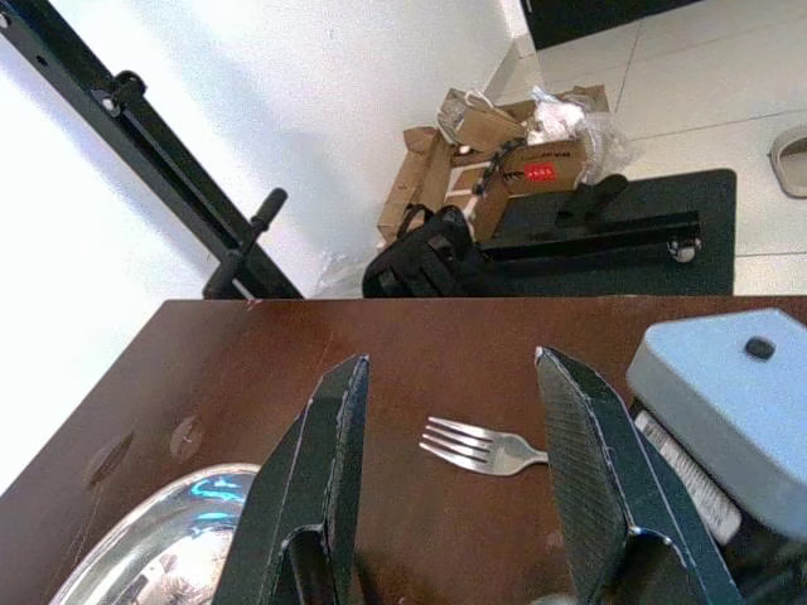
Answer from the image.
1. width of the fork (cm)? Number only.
2.3
